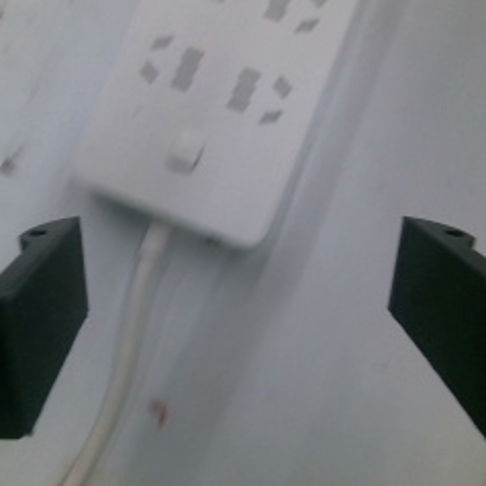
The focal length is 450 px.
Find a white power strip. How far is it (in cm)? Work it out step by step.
Position in the image: (211, 96)
Opposite edges: (121, 53), (307, 126)
Span in the image = √((307 − 121)² + (126 − 53)²) = 200 px
Physical span ≈ 8.3 cm
Depth = focal length × physical span ÷ span in the image = 450 × 8.3 ÷ 200 = 18.7 cm
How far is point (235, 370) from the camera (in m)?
0.202
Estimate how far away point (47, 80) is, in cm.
21.7
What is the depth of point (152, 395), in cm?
20.2
